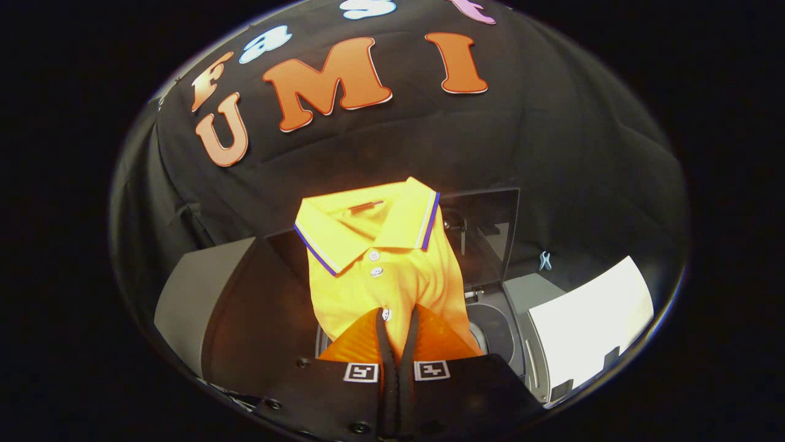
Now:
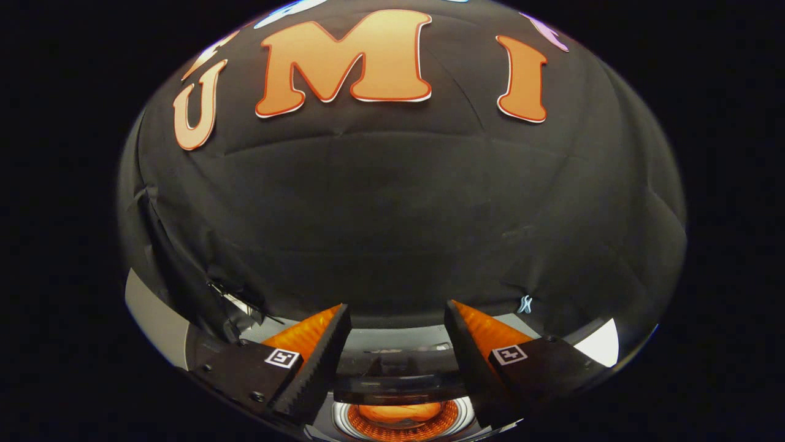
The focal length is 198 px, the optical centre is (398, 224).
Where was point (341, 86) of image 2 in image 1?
[333, 102]
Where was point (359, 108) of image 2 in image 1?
[349, 114]
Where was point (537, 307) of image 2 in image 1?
[557, 263]
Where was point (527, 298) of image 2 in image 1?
[545, 254]
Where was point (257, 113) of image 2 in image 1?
[282, 129]
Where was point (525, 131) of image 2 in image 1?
[474, 100]
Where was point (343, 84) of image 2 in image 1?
[334, 101]
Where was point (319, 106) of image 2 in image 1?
[323, 118]
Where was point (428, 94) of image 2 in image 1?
[390, 95]
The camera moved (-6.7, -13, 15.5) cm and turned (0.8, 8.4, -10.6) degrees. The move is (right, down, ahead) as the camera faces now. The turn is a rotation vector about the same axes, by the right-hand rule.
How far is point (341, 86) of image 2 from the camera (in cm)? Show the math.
Match in image 1: (333, 102)
Lens distortion: too large to triangulate
Depth: about 27.9 cm
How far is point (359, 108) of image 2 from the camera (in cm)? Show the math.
Match in image 1: (349, 114)
Lens distortion: too large to triangulate
Depth: about 31.7 cm
